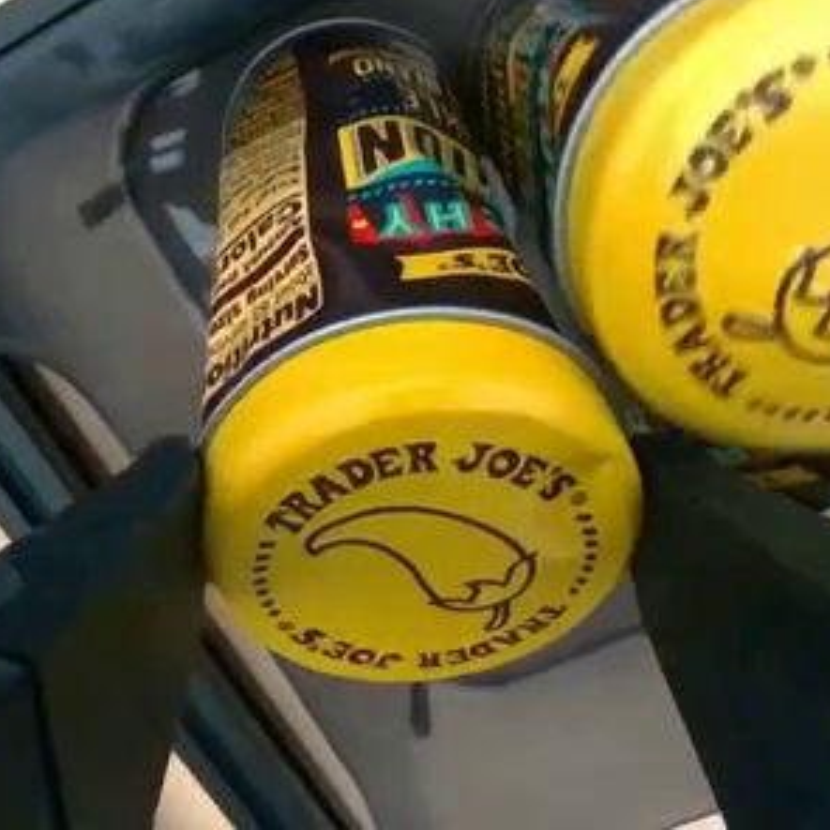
depth at the yellow lid at (420,468) (centimetres) = 8.5
gripper opening for the yellow lid at (420,468) (centimetres) = 4.2
